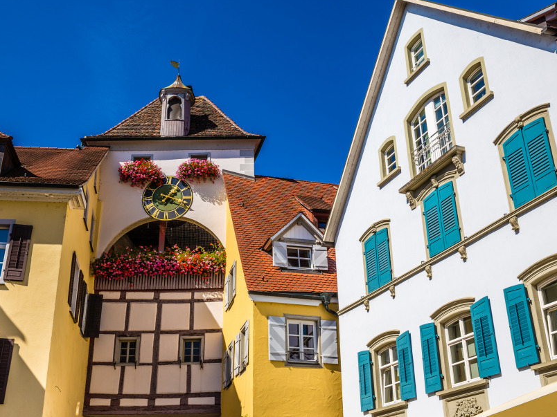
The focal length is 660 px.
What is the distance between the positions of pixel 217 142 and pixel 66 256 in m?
9.69

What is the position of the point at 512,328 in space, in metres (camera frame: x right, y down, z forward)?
(3.82, 1.96, 10.79)

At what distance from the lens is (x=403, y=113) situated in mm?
15733

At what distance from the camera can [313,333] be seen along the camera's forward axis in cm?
1845

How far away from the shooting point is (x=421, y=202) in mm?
14268

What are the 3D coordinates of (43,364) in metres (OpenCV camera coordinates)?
(-5.80, 3.88, 16.25)

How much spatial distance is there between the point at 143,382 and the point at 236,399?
14.5 feet

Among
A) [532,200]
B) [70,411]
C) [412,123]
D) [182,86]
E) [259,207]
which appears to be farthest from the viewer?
[182,86]

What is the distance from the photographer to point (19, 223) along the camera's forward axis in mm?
17741

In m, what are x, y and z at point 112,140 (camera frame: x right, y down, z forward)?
(-6.54, -2.68, 25.87)

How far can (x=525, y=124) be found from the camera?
11.3 meters

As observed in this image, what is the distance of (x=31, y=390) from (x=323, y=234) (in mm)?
9622

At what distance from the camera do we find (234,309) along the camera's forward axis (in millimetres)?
20772

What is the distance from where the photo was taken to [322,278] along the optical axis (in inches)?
782

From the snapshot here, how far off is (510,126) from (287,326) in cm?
897

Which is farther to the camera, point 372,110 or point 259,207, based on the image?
point 259,207

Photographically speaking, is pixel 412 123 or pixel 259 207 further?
pixel 259 207

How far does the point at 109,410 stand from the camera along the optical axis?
21302 mm

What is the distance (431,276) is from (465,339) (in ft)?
5.51

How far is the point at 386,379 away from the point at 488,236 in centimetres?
477

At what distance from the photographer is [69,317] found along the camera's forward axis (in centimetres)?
1889

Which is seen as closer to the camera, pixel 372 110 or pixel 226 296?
pixel 372 110

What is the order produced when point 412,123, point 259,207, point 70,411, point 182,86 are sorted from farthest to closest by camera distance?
1. point 182,86
2. point 259,207
3. point 70,411
4. point 412,123
